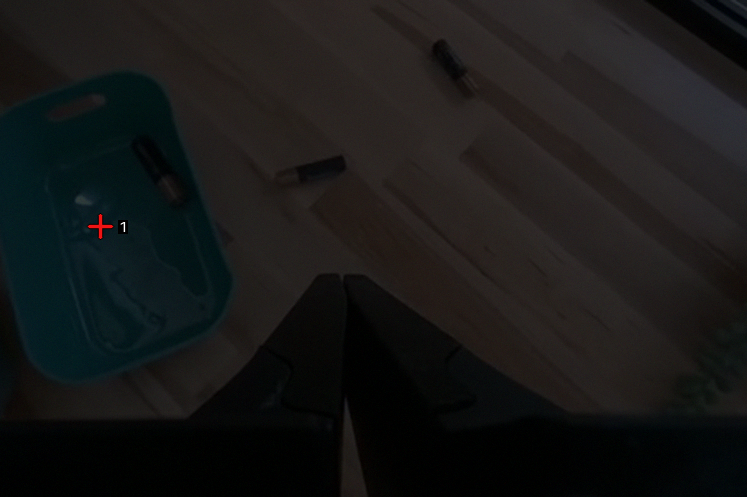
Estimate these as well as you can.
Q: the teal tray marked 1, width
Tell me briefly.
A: Just about 0.111 m.
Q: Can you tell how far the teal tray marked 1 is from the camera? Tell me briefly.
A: Roughly 0.350 m.
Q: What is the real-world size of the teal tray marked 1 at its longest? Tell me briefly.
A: around 0.159 m
